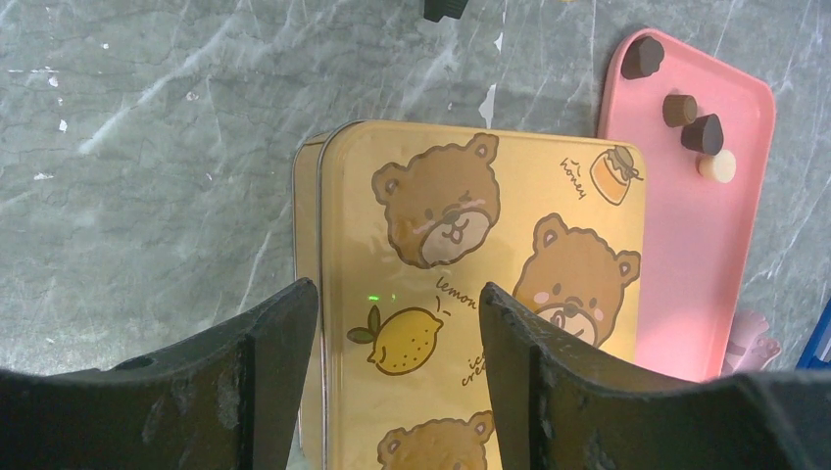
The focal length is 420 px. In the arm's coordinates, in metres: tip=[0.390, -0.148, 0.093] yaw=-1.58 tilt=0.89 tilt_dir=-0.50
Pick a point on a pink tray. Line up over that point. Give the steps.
Pink tray: at (700, 210)
Spot straight below the gripper: (376, 277)
Gap right in the picture ≈ 0.332 m
Gap up in the picture ≈ 0.015 m
Picture right, in the arm's axes = (cos(yaw), sin(yaw)) = (cos(-1.58), sin(-1.58)) = (-0.009, -1.000)
Picture up, in the arm's axes = (-sin(yaw), cos(yaw)) = (1.000, -0.009)
Move = gap right × picture right + gap up × picture up = 0.332 × (-0.009, -1.000) + 0.015 × (1.000, -0.009) = (0.012, -0.332) m
Target = tip + move = (0.390, -0.148) + (0.012, -0.332) = (0.402, -0.480) m
Distance to move = √(0.012² + (-0.332)²) = 0.332 m
Already lined up (within 0.02 m)? 0.332 ≥ 0.02, so no
